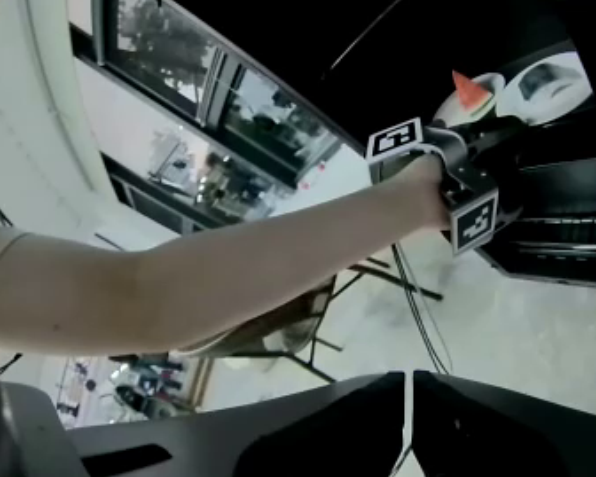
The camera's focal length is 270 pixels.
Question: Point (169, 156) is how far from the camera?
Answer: Approximately 232.8 centimeters

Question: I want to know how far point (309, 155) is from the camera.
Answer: Approximately 168.0 centimeters

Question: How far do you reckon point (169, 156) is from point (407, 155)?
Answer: Approximately 247.6 centimeters

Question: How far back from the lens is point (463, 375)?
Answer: Approximately 58.7 centimeters

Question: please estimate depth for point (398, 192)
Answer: Approximately 22.7 centimeters

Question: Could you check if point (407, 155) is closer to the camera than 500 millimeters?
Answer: Yep

